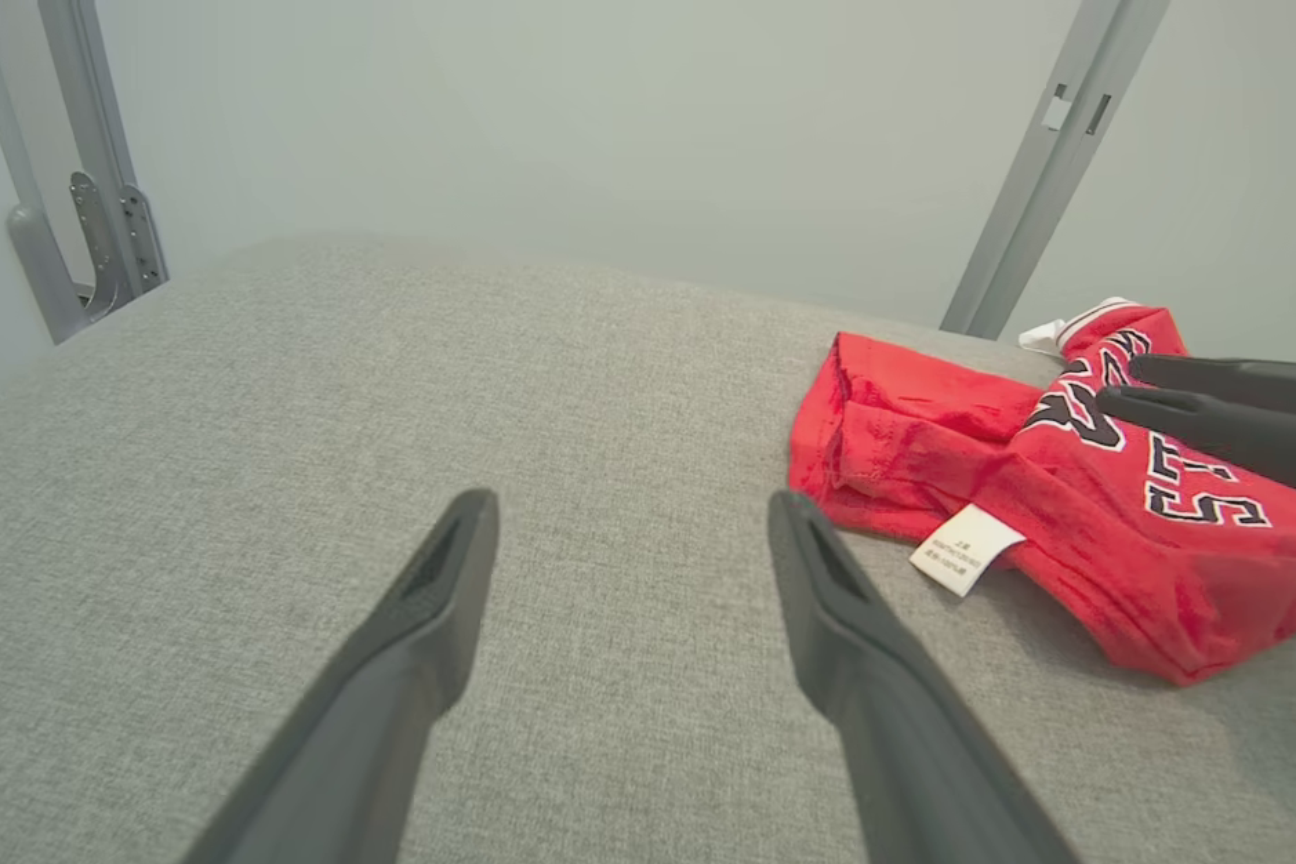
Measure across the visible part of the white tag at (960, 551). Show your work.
True size ≈ 3.2 cm
Edge pixels: (934, 579), (995, 517)
Size in the image = √((995 − 934)² + (579 − 517)²) = 87 px
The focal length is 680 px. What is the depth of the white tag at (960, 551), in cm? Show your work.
Distance from the camera = focal length × true size / size in the image = 680 × 3.2 / 87 = 25.0 cm
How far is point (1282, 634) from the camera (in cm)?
23.3
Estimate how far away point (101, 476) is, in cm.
23.5
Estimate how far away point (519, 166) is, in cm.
69.3
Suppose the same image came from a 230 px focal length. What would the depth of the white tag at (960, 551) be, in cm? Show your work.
Distance from the camera = focal length × true size / size in the image = 230 × 3.2 / 87 = 8.5 cm
